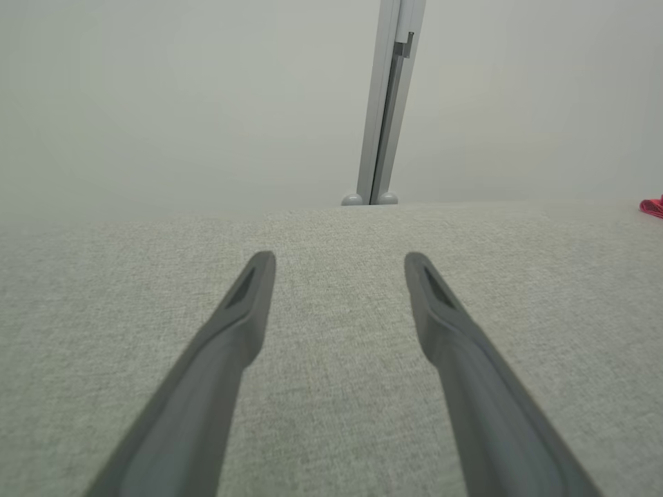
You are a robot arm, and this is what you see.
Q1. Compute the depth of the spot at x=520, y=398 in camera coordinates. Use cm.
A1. Somewhere near 6.0 centimetres.

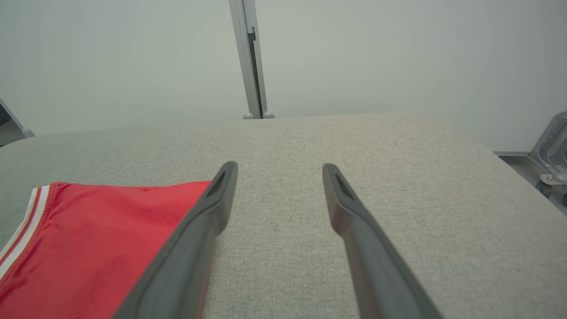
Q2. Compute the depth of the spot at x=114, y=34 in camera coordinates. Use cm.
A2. Somewhere near 62.0 centimetres.

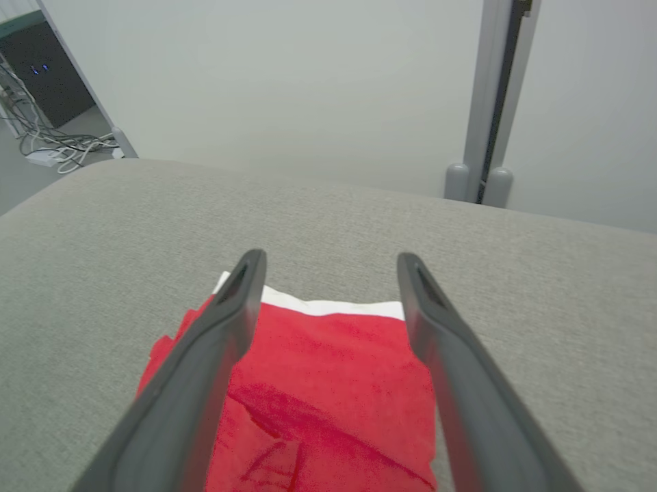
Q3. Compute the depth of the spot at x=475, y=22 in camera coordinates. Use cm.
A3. Somewhere near 43.0 centimetres.

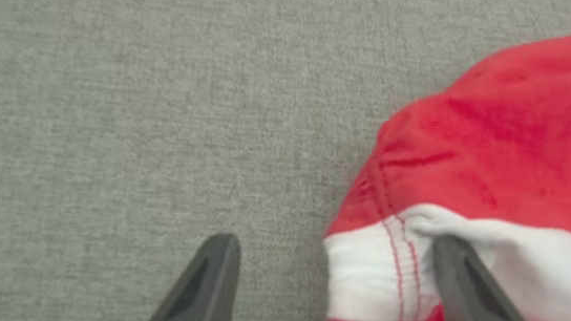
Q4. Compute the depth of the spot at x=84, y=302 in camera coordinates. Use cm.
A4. Somewhere near 12.4 centimetres.

